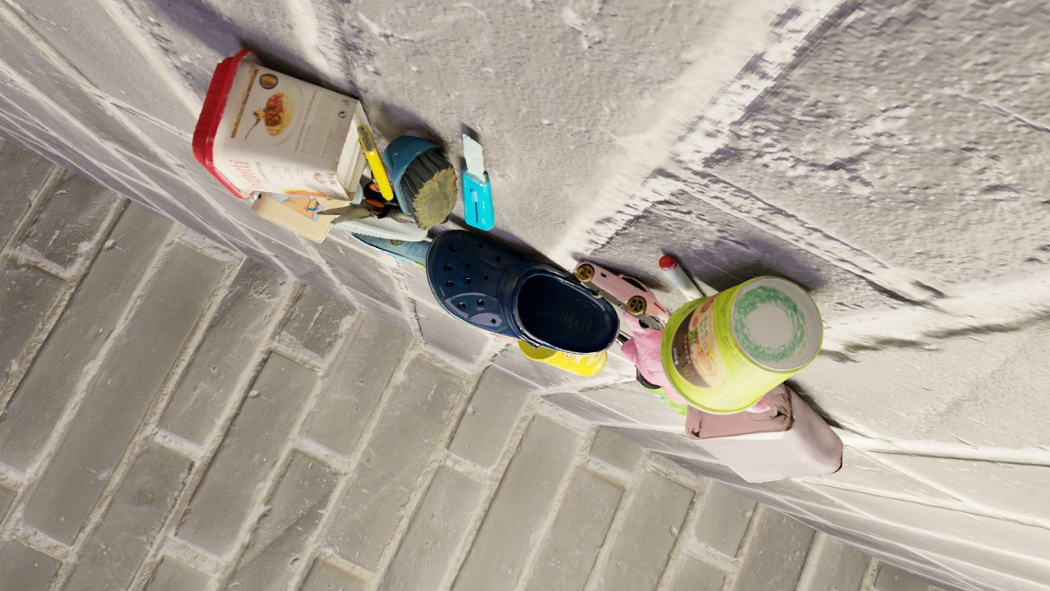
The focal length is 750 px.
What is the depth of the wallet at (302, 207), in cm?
81.3
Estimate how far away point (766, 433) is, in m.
0.96
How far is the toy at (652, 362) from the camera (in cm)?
90.3
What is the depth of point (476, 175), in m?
0.70
